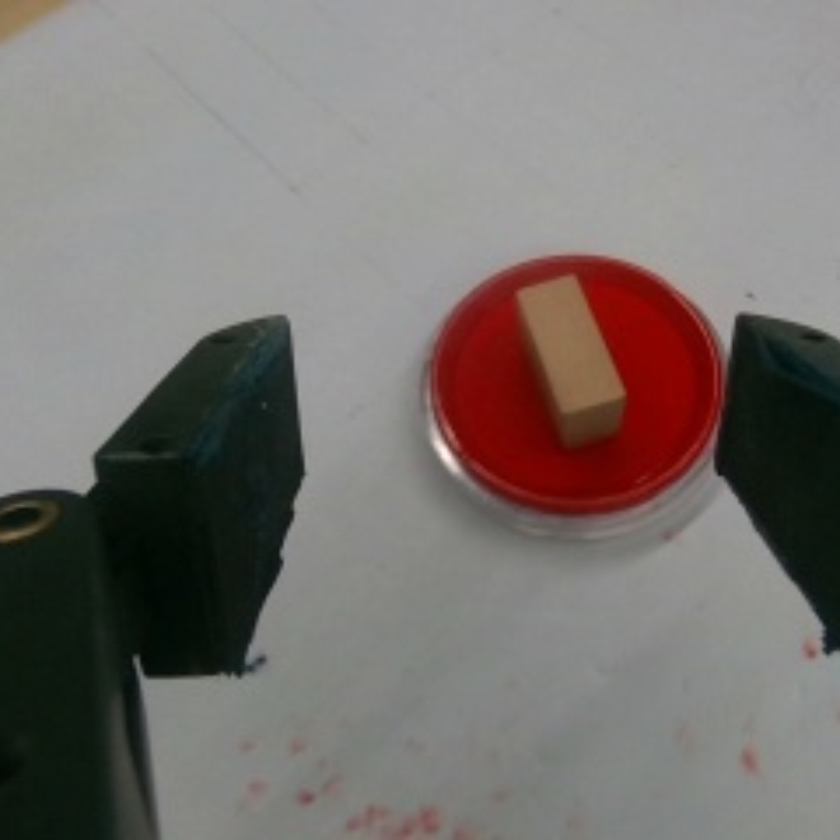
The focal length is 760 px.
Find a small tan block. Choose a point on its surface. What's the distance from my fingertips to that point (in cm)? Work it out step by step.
Where the fingertips would meet: pixel (506, 387), depth ~ 10.8 cm
Small tan block: pixel (568, 362), depth ~ 17.3 cm
Forward = object depth - fingertip depth = 17.3 - 10.8 = 6.5 cm
Right of the fingertips ~ 1.7 cm
Down from the fingertips ~ -0.9 cm
Distance = sqrt(forward**2 + right**2 + down**2) = sqrt(6.5**2 + 1.7**2 + (-0.9)**2) = 6.8 cm
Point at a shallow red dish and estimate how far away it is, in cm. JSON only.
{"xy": [495, 418], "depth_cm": 19.6}
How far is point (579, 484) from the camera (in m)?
0.19
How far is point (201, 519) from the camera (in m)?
0.08
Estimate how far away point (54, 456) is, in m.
0.22
